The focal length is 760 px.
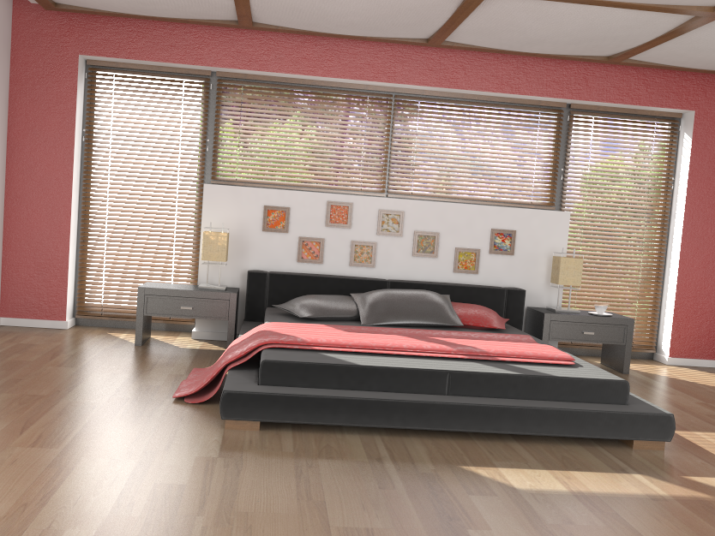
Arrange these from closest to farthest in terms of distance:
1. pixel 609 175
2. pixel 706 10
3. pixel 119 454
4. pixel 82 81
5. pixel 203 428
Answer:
1. pixel 119 454
2. pixel 203 428
3. pixel 706 10
4. pixel 82 81
5. pixel 609 175

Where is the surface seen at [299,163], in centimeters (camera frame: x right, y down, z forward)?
(-47, -84, 612)

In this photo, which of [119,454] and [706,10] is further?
[706,10]

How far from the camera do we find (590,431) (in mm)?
3666

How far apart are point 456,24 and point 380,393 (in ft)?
8.92

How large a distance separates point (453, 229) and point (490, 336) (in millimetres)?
1459

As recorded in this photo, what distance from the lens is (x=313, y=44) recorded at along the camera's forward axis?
5902 mm

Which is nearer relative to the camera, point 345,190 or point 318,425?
point 318,425

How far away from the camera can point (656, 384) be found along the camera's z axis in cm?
545

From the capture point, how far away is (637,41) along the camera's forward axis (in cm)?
522

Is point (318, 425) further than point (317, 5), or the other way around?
point (317, 5)

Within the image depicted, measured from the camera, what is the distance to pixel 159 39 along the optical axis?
5773 millimetres

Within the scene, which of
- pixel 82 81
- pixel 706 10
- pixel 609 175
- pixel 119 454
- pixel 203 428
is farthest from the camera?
pixel 609 175

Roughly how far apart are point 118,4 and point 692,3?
358 centimetres

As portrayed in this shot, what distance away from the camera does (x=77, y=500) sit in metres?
2.53

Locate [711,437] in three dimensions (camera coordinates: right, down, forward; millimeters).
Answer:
(1871, 901, 4062)

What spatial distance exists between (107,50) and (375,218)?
2404 mm

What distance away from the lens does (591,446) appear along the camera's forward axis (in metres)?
3.71

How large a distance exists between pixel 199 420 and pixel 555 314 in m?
3.08

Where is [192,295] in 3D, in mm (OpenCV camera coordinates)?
(-1178, 199, 5400)

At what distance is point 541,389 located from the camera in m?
3.78

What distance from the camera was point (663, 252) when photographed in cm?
655

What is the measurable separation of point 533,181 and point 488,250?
807 mm
